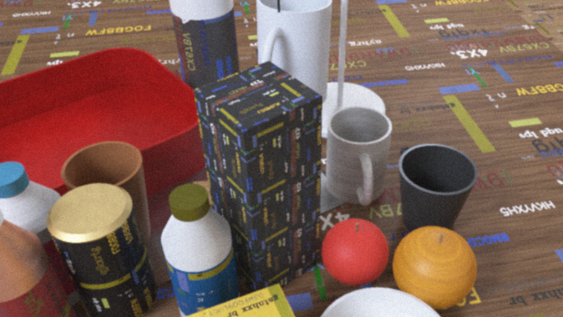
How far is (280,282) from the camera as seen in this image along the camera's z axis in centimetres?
50.9

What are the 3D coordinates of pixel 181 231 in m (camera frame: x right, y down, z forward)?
(-0.078, 0.057, 0.422)

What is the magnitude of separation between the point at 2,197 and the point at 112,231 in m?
0.09

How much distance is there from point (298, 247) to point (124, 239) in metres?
0.16

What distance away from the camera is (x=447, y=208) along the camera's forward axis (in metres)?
0.52

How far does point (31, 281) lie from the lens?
40.8cm

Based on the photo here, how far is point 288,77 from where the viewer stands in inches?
16.93

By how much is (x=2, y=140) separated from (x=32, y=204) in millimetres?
310

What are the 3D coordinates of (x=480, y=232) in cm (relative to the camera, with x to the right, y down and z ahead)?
(21.6, 8.1, 56.4)

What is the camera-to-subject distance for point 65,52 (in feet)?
2.96

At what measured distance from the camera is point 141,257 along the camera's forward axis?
1.533ft

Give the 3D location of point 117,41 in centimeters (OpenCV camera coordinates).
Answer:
(-27.9, -19.9, 92.6)

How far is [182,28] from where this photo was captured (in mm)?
650

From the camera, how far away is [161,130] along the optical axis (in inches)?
28.18

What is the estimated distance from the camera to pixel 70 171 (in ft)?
1.71

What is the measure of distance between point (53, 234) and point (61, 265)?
7.2cm
